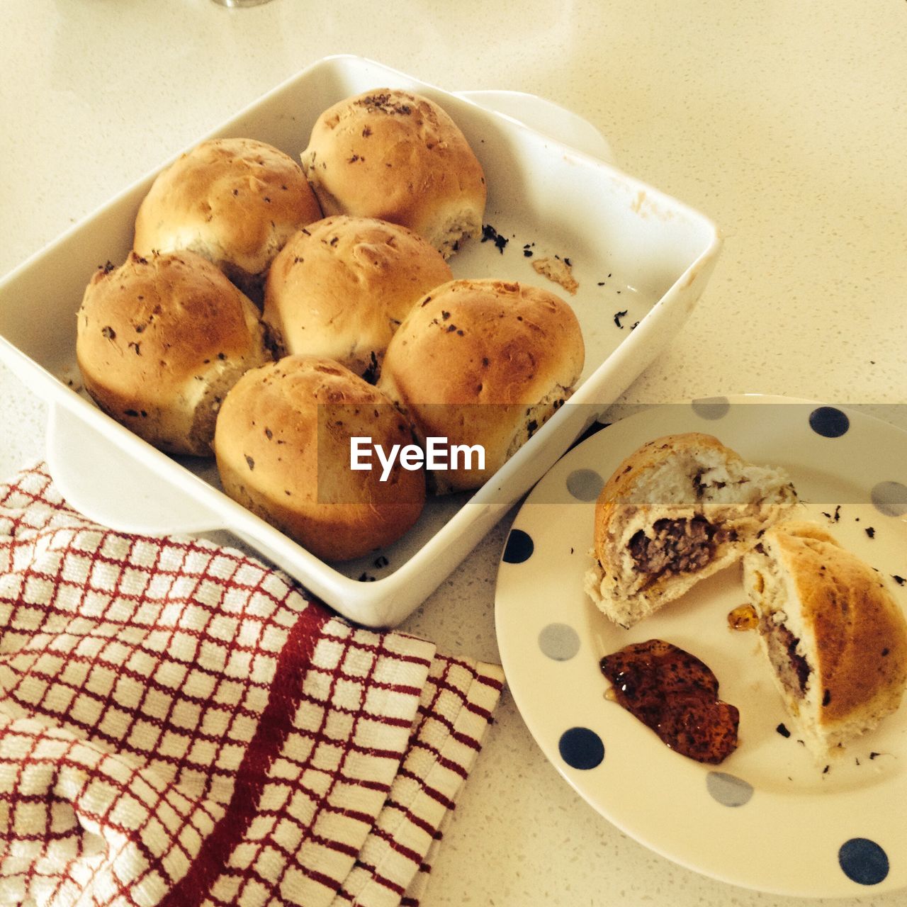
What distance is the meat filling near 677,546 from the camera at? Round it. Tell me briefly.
The camera is 0.45 m from the meat filling near 677,546.
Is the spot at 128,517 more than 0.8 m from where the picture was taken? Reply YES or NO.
NO
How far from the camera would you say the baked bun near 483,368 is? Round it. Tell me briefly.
Maybe 0.46 m.
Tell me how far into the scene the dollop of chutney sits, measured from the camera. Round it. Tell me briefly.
I'd say 0.43 m.
